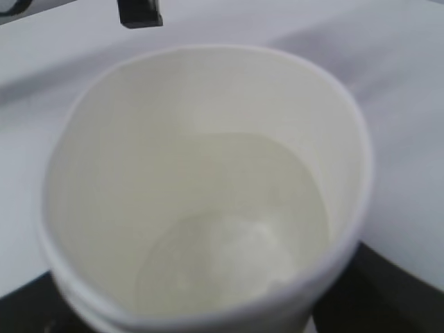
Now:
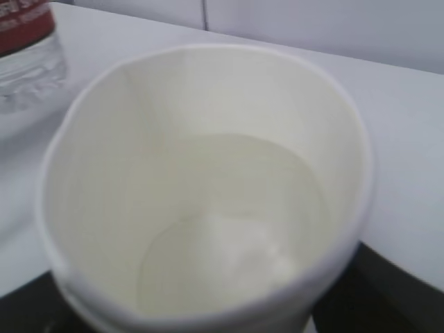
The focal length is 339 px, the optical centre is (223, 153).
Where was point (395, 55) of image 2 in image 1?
out of view
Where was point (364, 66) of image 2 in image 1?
out of view
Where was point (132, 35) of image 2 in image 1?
out of view
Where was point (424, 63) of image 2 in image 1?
out of view
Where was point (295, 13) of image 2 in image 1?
out of view
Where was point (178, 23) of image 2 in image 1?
out of view
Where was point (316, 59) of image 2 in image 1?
out of view
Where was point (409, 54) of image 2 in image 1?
out of view
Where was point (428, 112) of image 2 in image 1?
out of view
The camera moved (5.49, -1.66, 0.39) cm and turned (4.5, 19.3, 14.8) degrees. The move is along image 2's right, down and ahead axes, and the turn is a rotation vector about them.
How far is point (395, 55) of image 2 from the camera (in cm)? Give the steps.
Match in image 1: out of view, so can't triangulate
Estimated depth ~ 32.5 cm
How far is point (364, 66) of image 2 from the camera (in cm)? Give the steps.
Match in image 1: out of view, so can't triangulate
Estimated depth ~ 32.0 cm
